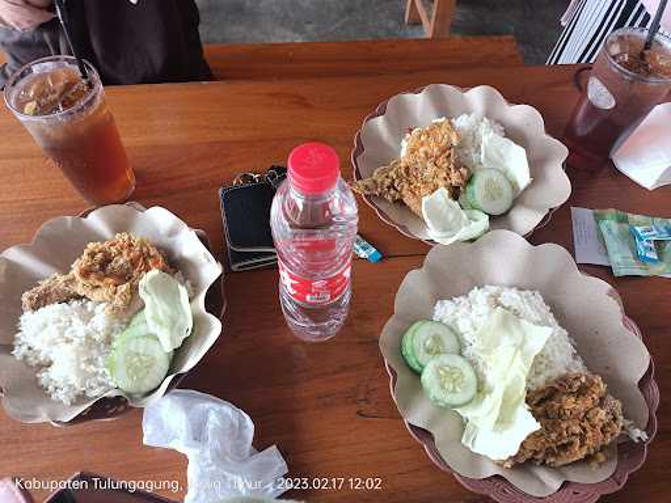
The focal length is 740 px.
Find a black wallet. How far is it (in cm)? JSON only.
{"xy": [250, 218], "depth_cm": 68.5}
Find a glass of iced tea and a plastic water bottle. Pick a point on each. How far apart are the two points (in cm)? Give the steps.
Glass of iced tea: pixel (72, 126), depth ≈ 64.1 cm
Plastic water bottle: pixel (315, 242), depth ≈ 61.6 cm
Gap across the image ≈ 23.3 cm
Depth gap = 64.1 - 61.6 = 2.5 cm
Distance = √(gap across the image² + depth gap²) = √(23.3² + 2.5²) = 23.4 cm
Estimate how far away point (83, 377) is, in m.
0.58
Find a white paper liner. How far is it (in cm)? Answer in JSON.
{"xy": [451, 108], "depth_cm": 77.1}
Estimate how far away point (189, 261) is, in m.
0.64
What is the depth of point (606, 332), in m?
0.61
